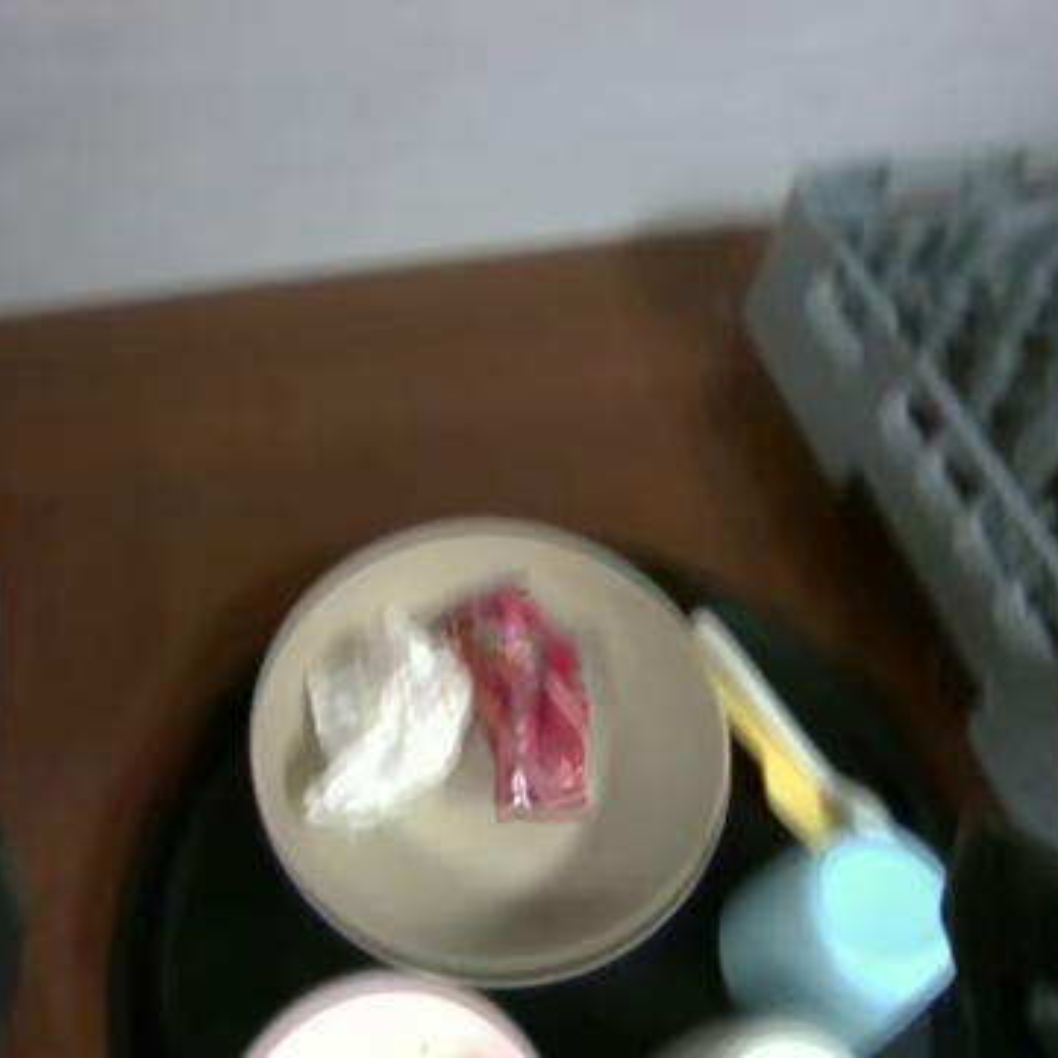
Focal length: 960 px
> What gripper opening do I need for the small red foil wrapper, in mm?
Approx. 51 millimeters
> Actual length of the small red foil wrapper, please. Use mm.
Approx. 109 millimeters
